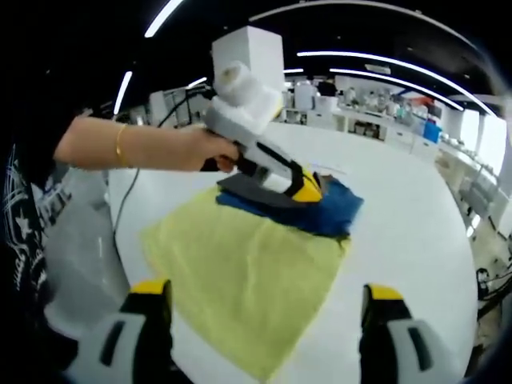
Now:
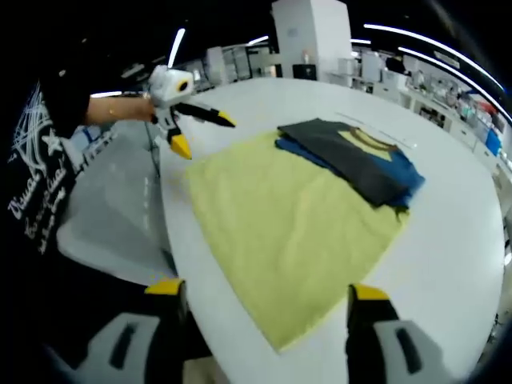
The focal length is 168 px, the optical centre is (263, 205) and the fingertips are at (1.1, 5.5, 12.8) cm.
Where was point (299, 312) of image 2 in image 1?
[271, 348]
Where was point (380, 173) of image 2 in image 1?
[317, 209]
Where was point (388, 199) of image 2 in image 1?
[329, 232]
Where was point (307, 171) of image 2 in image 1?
[249, 223]
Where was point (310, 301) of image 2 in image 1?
[276, 338]
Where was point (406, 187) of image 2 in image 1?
[345, 215]
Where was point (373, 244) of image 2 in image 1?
[321, 276]
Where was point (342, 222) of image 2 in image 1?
[288, 264]
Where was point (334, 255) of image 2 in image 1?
[287, 295]
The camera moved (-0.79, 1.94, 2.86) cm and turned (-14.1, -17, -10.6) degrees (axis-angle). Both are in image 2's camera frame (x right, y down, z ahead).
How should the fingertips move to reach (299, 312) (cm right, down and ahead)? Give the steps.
Match in image 1: (271, 348)
Lens distortion: too large to triangulate
Depth ≈ 14.3 cm
Right of the camera ≈ 3.7 cm
Down from the camera ≈ 10.9 cm
Offset = (right, down, depth) − fingertips = (3.7, 10.9, 14.3) − (1.1, 5.5, 12.8) = (2.6, 5.4, 1.5) cm
If I closed now, would that point be between the fingertips? no
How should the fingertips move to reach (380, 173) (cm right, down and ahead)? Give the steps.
Match in image 1: (317, 209)
Lens distortion: too large to triangulate
Depth ≈ 24.8 cm
Right of the camera ≈ 21.2 cm
Down from the camera ≈ -5.8 cm
Offset = (right, down, depth) − fingertips = (21.2, -5.8, 24.8) − (1.1, 5.5, 12.8) = (20.1, -11.3, 12.0) cm
If I closed now, would that point be between the fingertips? no
